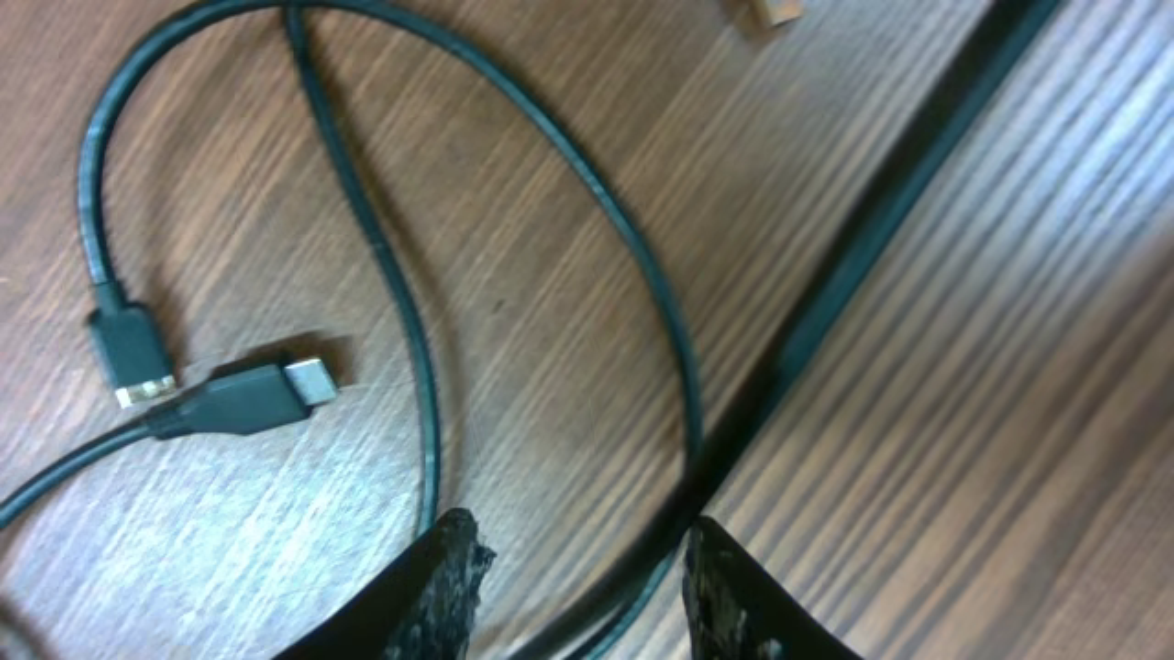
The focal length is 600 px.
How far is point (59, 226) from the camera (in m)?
0.167
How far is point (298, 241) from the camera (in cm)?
17.0
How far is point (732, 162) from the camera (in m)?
0.175
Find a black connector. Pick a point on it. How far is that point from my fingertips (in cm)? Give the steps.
Where the fingertips would meet: pixel (582, 541), depth ≈ 9.5 cm
Black connector: pixel (123, 329), depth ≈ 16.0 cm
Ahead = object depth − fingertip depth = 16.0 − 9.5 = 6.5 cm
Right of the fingertips ≈ -12.5 cm
Down from the fingertips ≈ -3.4 cm
Distance = √(ahead² + right² + down²) = √(6.5² + (-12.5)² + (-3.4)²) = 14.5 cm
